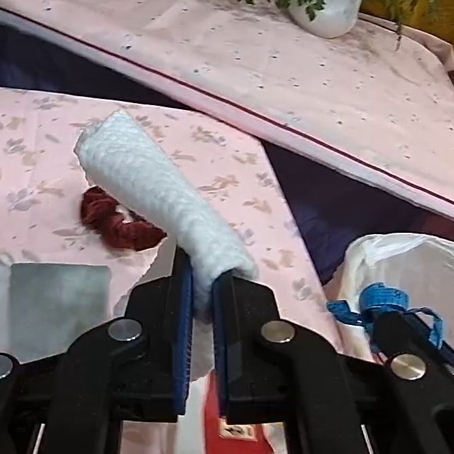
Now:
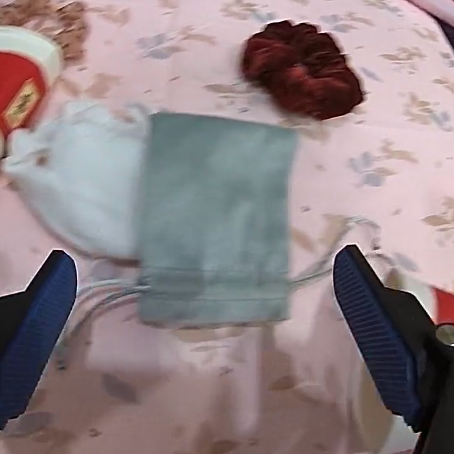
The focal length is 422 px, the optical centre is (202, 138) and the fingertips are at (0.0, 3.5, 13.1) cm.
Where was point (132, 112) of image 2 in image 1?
[2, 258]
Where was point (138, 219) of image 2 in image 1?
[9, 332]
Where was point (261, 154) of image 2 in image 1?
[83, 286]
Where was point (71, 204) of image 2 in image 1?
out of view
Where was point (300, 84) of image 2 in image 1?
[118, 229]
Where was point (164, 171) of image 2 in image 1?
[19, 303]
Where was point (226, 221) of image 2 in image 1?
[60, 331]
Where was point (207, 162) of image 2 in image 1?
[45, 295]
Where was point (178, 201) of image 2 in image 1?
[29, 321]
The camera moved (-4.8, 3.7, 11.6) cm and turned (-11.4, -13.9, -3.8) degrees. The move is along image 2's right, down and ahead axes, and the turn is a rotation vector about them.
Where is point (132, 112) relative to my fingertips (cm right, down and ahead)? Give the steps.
Same point in image 1: (2, 258)
Lens distortion: too large to triangulate
Depth ≈ 23.6 cm
Right of the camera = (x − centre x) × depth / focal length = (132 − 202) × 23.6 / 422 = -3.9 cm
Down from the camera = (y − centre y) × depth / focal length = (112 − 138) × 23.6 / 422 = -1.5 cm
From the fingertips = (right, down, depth) − fingertips = (-3.9, -1.5, 23.6) − (0.0, 3.5, 13.1) = (-3.9, -5.0, 10.5) cm
Between the fingers? no
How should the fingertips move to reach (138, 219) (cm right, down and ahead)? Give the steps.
Same point in image 1: (9, 332)
Lens distortion: too large to triangulate
Depth ≈ 17.8 cm
Right of the camera = (x − centre x) × depth / focal length = (138 − 202) × 17.8 / 422 = -2.7 cm
Down from the camera = (y − centre y) × depth / focal length = (219 − 138) × 17.8 / 422 = 3.4 cm
From the fingertips = (right, down, depth) − fingertips = (-2.7, 3.4, 17.8) − (0.0, 3.5, 13.1) = (-2.7, -0.1, 4.7) cm
Between the fingers? no
